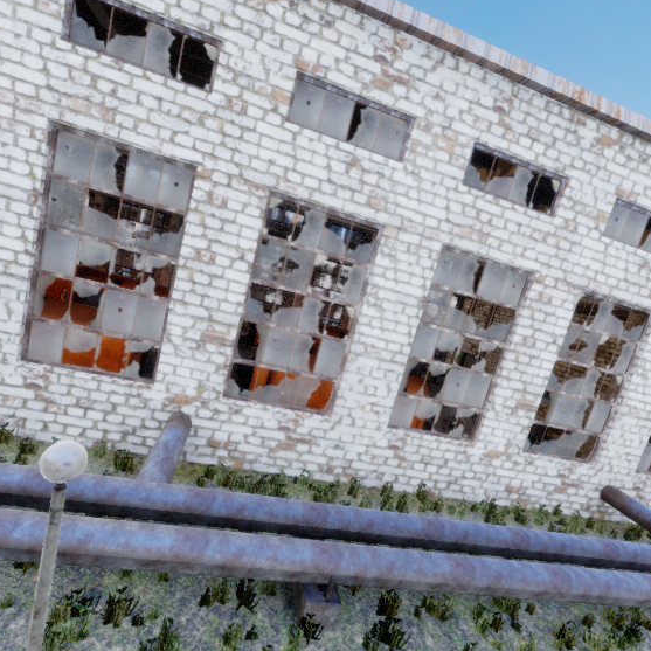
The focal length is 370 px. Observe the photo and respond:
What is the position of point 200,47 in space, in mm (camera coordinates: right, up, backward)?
(-3908, 8640, -12110)

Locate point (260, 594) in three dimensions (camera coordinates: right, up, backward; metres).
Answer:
(-1.09, -4.48, -5.98)

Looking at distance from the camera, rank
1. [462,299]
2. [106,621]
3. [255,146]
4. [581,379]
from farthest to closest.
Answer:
[462,299] → [581,379] → [255,146] → [106,621]

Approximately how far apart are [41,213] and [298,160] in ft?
18.4

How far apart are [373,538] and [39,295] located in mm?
11757

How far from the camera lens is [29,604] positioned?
16.0 ft

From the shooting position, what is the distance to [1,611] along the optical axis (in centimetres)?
470

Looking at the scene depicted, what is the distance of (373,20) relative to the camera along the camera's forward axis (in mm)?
8557

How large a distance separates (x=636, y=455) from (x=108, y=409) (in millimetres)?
15853

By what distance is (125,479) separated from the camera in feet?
19.7

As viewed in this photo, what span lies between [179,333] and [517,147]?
31.2 ft

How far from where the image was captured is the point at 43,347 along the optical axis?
35.7 feet

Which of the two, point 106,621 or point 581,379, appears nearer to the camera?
point 106,621

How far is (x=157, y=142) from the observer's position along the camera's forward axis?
26.6 ft

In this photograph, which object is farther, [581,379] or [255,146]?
[581,379]

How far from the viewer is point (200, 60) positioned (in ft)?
40.5

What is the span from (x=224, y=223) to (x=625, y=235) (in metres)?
19.5

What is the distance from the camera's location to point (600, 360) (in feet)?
60.2

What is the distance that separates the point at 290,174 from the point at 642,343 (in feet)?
38.1

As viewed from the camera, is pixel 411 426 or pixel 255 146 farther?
pixel 411 426

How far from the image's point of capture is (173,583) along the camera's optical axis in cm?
576

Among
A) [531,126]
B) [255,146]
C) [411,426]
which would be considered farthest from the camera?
[411,426]

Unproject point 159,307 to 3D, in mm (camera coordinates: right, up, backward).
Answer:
(-9576, 946, -21581)
